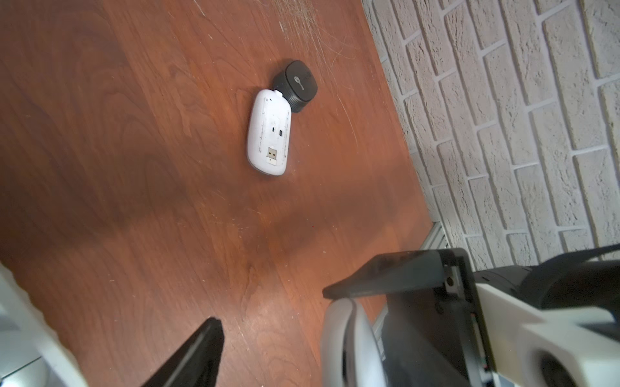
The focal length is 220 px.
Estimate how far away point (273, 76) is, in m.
0.334
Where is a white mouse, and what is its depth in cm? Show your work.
Pixel: (270, 121)
Endpoints: (264, 173), (273, 90)
Apparent span = √((273 - 264)² + (173 - 90)²) = 83 px
Actual span ≈ 11.1 cm
Distance = focal length × actual span / apparent span = 220 × 11.1 / 83 = 29.4 cm
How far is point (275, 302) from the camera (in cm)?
27.1
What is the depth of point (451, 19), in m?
0.501
